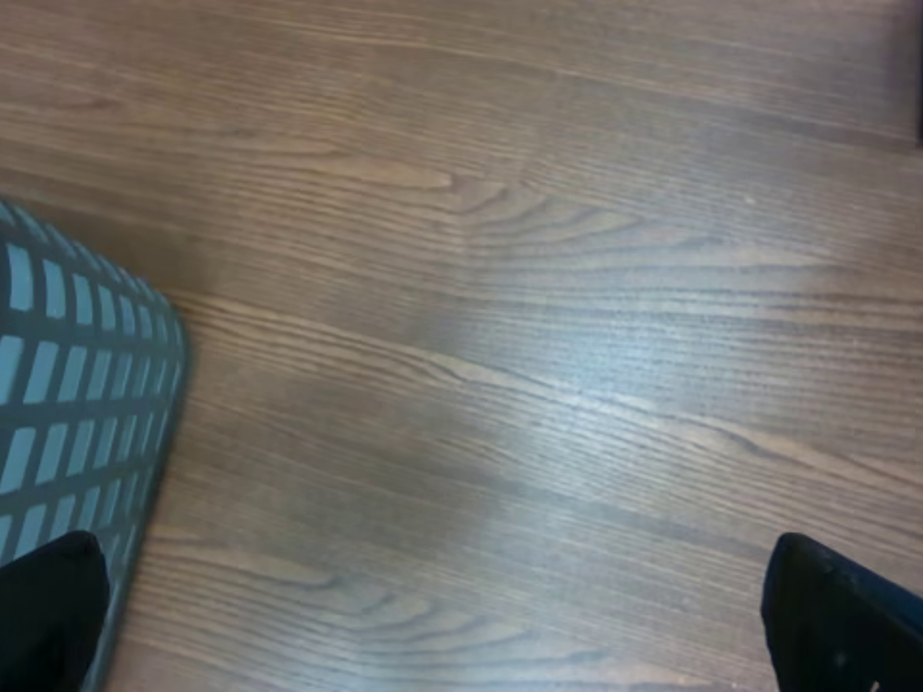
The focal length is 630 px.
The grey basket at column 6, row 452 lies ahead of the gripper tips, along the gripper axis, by 12.3 cm.
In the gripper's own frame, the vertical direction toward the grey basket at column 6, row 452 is down.
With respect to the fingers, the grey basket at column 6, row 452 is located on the left.
